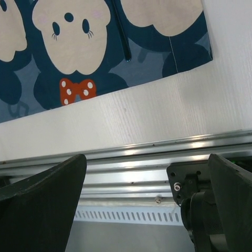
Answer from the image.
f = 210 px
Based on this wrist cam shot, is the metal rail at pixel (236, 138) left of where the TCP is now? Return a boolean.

false

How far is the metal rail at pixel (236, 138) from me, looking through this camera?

28.2cm

